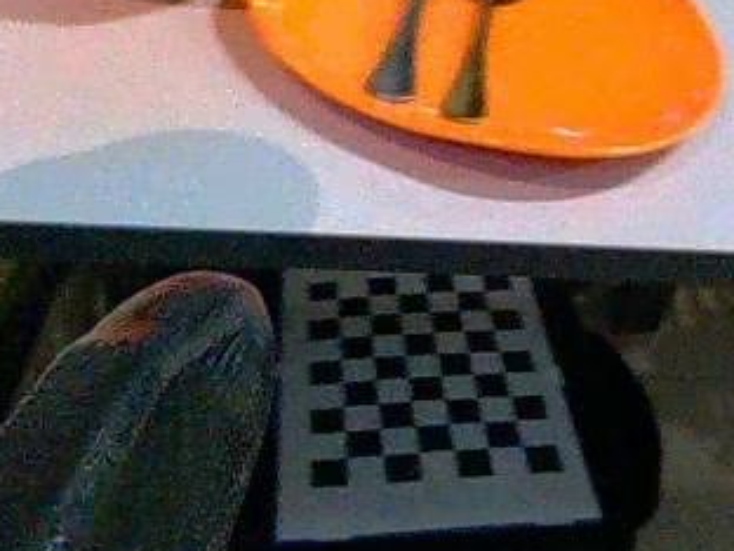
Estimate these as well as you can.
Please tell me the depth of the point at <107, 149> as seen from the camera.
14.2 inches
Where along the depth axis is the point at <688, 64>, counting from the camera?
16.6 inches
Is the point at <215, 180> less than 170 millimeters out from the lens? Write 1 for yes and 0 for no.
0
